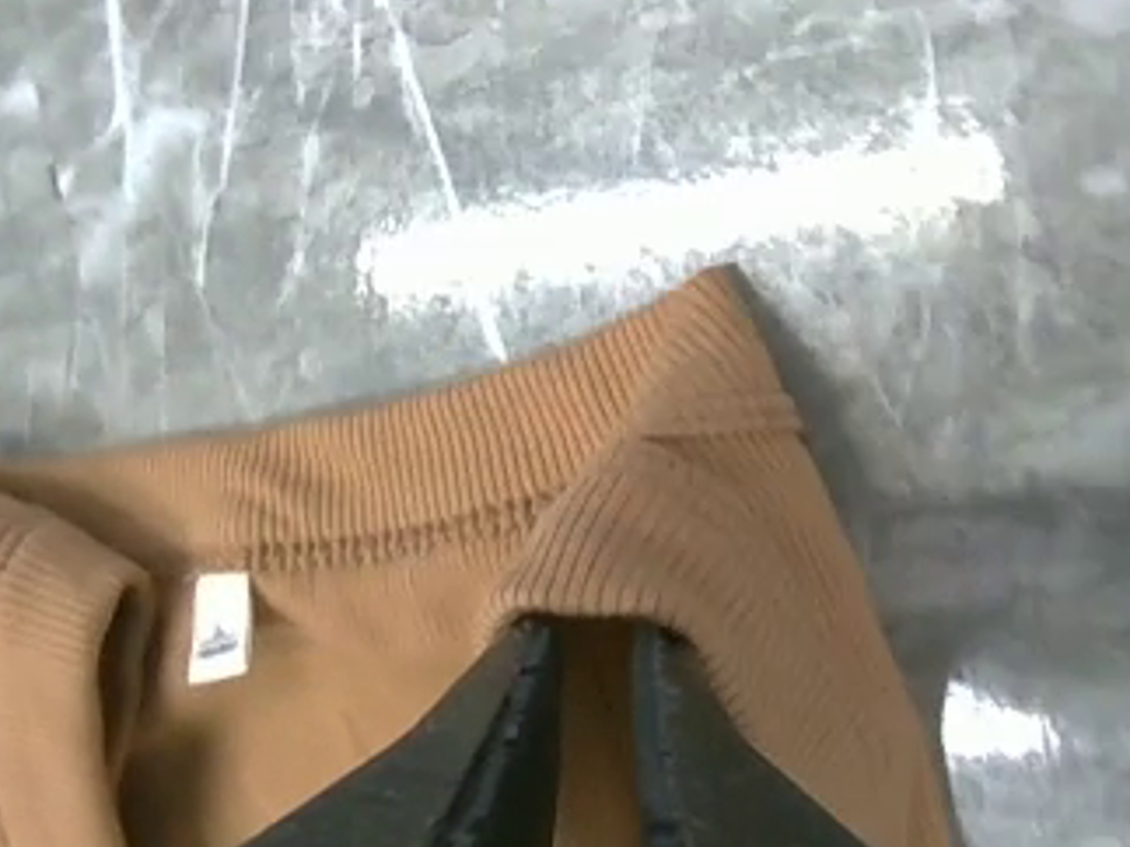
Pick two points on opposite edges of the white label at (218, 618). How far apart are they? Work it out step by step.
True size ~ 1.6 cm
Edge pixels: (218, 575), (218, 680)
Apparent size = 680 - 575 = 105 px
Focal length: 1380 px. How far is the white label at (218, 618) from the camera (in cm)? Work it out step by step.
Distance = focal length * true size / apparent size = 1380 * 1.6 / 105 = 21.0 cm
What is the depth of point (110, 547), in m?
0.213
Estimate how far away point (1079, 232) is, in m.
0.154
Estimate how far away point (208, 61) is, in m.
0.197
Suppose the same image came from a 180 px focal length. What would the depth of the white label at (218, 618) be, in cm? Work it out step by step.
Distance = focal length * true size / apparent size = 180 * 1.6 / 105 = 2.7 cm
